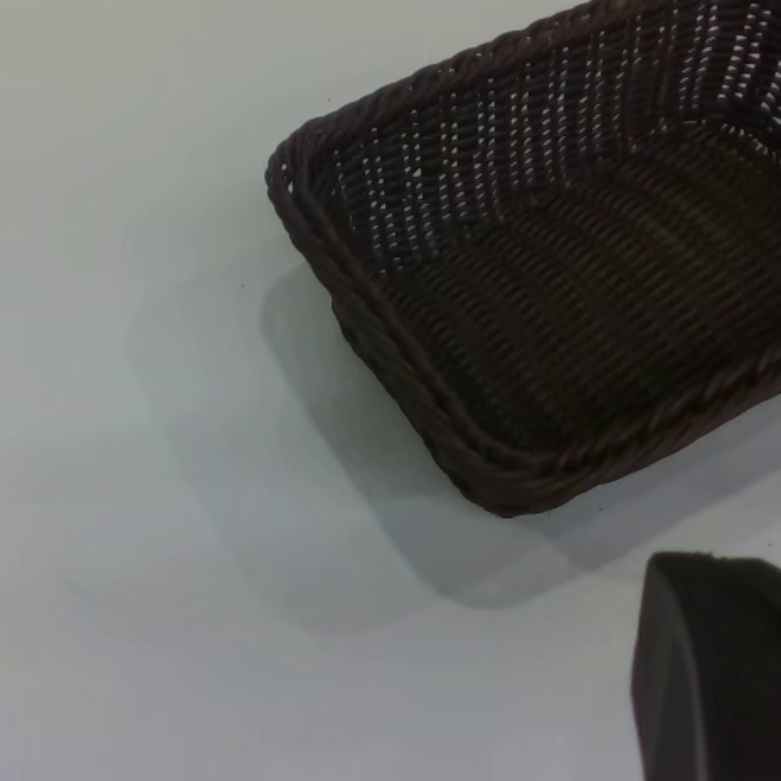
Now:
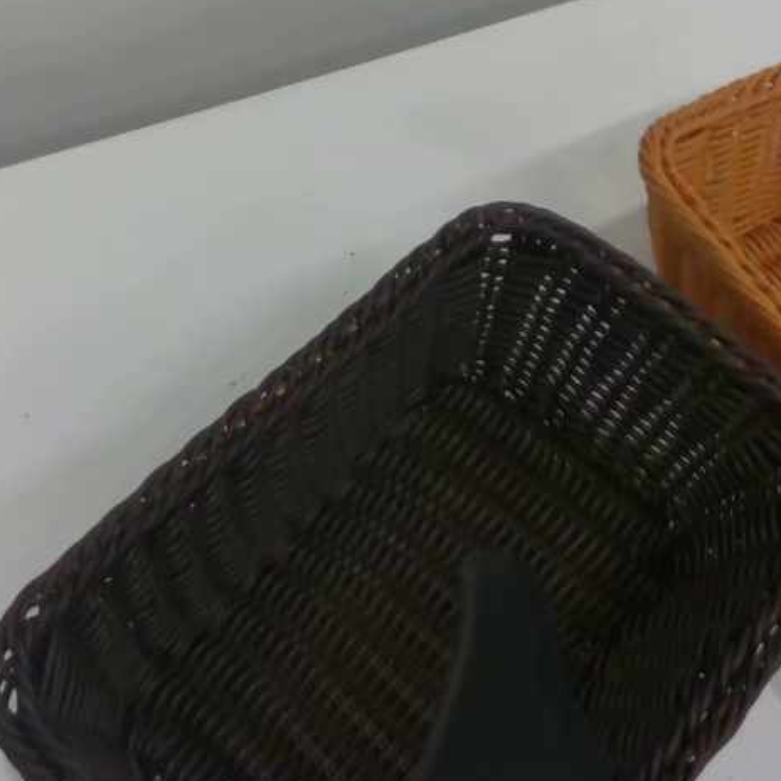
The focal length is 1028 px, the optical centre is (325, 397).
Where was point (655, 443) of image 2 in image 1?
out of view
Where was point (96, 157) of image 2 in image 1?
out of view
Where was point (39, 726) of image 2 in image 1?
[305, 189]
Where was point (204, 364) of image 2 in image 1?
hidden
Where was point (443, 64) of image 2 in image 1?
out of view
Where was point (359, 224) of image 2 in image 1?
hidden
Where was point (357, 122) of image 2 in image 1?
out of view
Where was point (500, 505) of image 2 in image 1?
[722, 217]
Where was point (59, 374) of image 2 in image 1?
[360, 77]
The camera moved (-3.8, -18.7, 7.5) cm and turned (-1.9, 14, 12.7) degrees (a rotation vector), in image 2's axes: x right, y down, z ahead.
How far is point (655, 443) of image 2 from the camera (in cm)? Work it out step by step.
Match in image 1: out of view, so can't triangulate
Estimated depth ≈ 46.9 cm
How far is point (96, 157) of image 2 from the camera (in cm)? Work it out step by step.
Match in image 1: out of view, so can't triangulate
Estimated depth ≈ 62.1 cm
